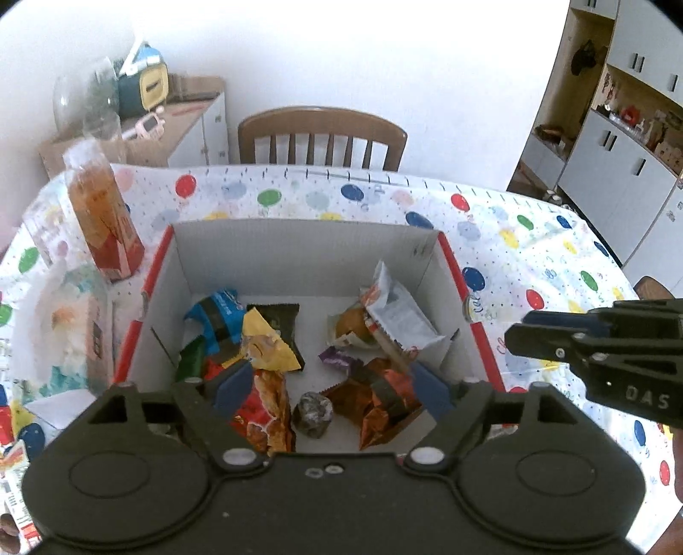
Out of point [403, 235] and point [357, 92], the one further from the camera is point [357, 92].
The estimated depth of point [386, 39] from the camera is 0.82 m.
The estimated depth of point [109, 234] from the camera is 0.30 m.
The distance from point [127, 73] to point [109, 234] is 0.67 m.
Between point [129, 395] and point [410, 108], the one that comes first in depth is point [129, 395].
The camera is separated from point [127, 73] by 0.58 m.
The real-world distance between point [403, 235] and point [386, 39] is approximately 0.95 m.
